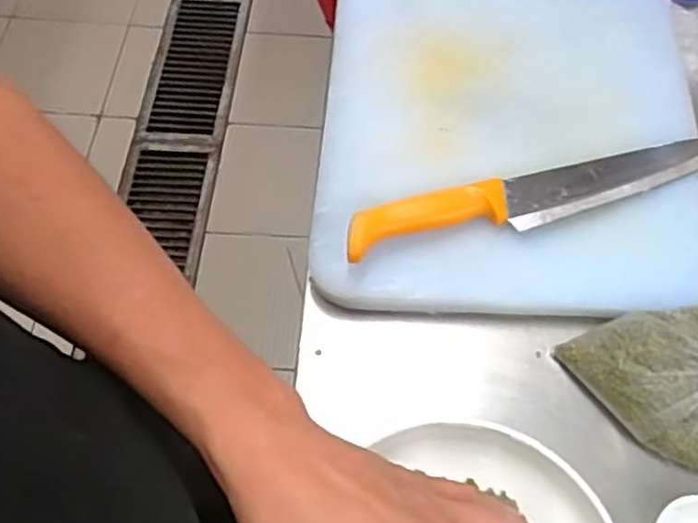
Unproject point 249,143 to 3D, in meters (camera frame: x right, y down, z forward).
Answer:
(-0.235, -0.284, 1.730)

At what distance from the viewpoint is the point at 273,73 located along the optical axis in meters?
1.821

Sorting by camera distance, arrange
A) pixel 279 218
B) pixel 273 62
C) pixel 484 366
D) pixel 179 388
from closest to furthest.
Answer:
1. pixel 179 388
2. pixel 484 366
3. pixel 279 218
4. pixel 273 62

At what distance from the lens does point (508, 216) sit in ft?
1.917

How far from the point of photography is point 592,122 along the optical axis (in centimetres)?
63.5

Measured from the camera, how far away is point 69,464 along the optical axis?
0.980ft

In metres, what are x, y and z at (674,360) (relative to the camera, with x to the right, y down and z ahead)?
(0.237, 0.072, 0.511)

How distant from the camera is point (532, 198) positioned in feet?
1.940

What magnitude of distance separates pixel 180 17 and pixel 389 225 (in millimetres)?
1580

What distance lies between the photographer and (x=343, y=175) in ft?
2.055

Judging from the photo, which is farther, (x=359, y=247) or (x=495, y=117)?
(x=495, y=117)

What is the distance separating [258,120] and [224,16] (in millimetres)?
369

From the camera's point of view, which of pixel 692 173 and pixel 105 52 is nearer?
pixel 692 173

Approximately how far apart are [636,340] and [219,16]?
5.453 ft

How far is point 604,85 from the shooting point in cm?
66.0

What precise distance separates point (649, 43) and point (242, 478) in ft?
1.960

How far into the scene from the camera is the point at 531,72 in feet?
2.196

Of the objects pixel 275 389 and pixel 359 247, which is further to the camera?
pixel 359 247

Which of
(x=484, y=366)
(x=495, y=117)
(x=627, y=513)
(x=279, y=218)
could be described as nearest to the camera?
(x=627, y=513)

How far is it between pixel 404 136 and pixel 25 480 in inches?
17.52

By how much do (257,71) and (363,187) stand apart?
4.297 ft

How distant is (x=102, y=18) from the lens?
1.949 meters

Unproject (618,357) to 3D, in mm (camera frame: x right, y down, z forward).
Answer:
(201, 72, 527)
